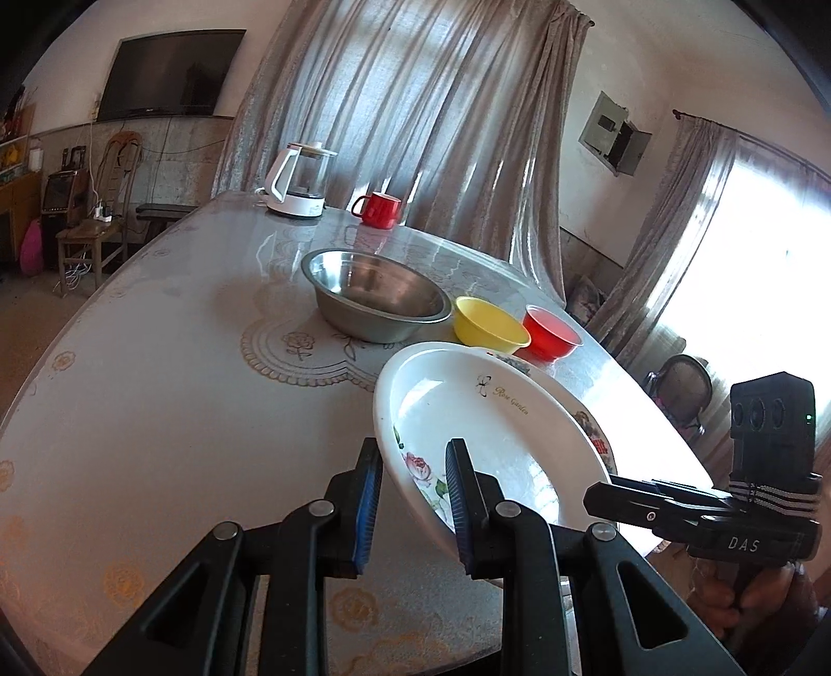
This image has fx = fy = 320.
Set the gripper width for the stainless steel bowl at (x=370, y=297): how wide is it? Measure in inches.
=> 6 inches
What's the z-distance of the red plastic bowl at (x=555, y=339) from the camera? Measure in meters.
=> 0.45 meters
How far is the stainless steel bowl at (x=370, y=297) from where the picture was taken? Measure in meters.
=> 0.39 meters
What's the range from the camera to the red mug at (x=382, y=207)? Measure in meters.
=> 0.75 meters
